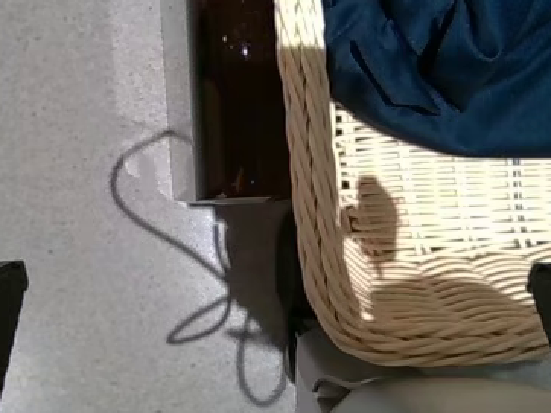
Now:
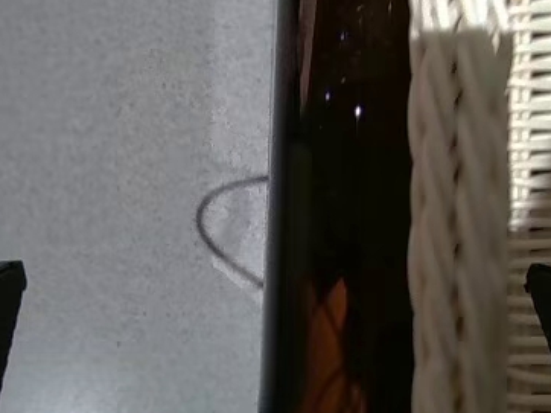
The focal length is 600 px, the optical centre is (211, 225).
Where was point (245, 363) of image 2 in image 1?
[164, 253]
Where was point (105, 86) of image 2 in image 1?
[10, 22]
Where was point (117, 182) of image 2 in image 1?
[32, 109]
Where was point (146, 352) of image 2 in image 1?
[77, 257]
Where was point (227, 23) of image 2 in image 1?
out of view
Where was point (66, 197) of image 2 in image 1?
out of view
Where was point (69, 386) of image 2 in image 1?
hidden
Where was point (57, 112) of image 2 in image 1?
out of view
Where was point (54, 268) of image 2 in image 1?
out of view
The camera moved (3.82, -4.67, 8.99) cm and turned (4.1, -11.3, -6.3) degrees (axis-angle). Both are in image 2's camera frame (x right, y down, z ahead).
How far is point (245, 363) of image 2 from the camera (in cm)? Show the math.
Match in image 1: (164, 253)
Lens distortion: small
Corrected for the turn = (164, 253) rotated by (-4.1, 11.3, 6.3) degrees = (277, 298)
Shift in y = 298 − 363 = -65 px
Pixels from centre = 298 − 225 = 73 px
Depth = (focal length × move down − pixels from centre × move ahead) / shift = (600 × (-4.67) − 73 × 8.99) / (-65) = (-2802 − 656.27) / (-65) = -3458.27 / (-65) = 53.2 cm
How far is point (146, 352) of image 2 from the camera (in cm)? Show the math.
Match in image 1: (77, 257)
Lens distortion: small
Corrected for the turn = (77, 257) rotated by (-4.1, 11.3, 6.3) degrees = (192, 291)
Shift in y = 291 − 352 = -61 px
Pixels from centre = 291 − 225 = 66 px
Depth = (focal length × move down − pixels from centre × move ahead) / shift = (600 × (-4.67) − 66 × 8.99) / (-61) = (-2802 − 593.34) / (-61) = -3395.34 / (-61) = 55.7 cm
